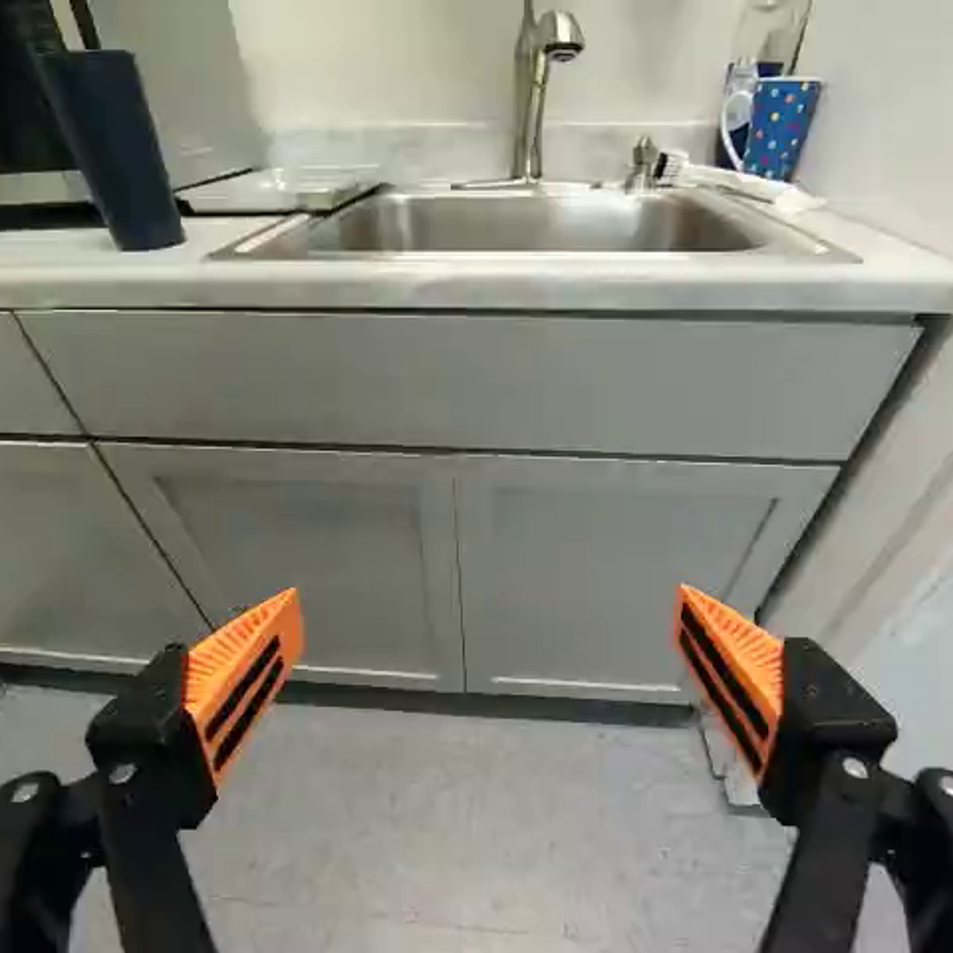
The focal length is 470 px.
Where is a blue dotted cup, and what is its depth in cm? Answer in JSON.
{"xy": [787, 100], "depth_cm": 65.0}
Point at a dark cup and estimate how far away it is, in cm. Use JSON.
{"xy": [94, 88], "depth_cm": 41.1}
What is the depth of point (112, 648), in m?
0.925
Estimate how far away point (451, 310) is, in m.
0.456
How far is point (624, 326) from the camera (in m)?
0.451
